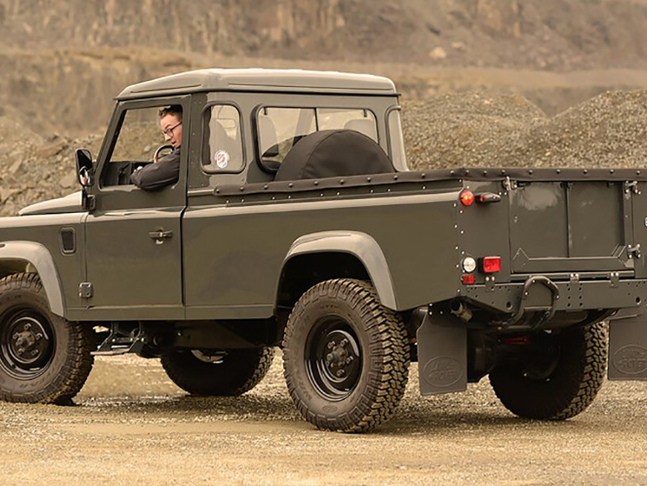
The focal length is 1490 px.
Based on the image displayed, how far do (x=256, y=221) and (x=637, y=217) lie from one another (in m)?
2.58

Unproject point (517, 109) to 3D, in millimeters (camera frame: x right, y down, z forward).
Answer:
(4630, -3197, 35711)

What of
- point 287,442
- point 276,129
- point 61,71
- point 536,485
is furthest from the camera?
point 61,71

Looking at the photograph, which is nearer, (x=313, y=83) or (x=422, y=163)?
(x=313, y=83)

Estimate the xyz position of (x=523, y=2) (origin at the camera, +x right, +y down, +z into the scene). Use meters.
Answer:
(10.23, -12.32, 76.50)

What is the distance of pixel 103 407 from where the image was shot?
478 inches

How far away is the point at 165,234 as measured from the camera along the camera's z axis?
1089 cm

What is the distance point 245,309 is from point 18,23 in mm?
53923

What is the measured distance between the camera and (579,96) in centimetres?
7043

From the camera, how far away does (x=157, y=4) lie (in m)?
66.9

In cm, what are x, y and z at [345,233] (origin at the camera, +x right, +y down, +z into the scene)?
(14, -6, 973)

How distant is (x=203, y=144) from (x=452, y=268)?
8.46 feet

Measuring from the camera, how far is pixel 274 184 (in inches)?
401

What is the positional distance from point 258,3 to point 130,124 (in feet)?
189

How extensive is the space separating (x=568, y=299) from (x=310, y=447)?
77.2 inches

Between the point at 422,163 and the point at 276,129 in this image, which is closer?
the point at 276,129

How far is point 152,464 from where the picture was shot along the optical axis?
27.1 ft

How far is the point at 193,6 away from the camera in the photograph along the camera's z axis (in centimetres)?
6782

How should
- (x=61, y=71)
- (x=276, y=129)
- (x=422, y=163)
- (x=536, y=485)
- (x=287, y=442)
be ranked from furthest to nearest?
(x=61, y=71) → (x=422, y=163) → (x=276, y=129) → (x=287, y=442) → (x=536, y=485)

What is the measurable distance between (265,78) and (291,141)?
51 cm

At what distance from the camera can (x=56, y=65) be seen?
60891 millimetres

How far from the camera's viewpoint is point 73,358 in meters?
11.8
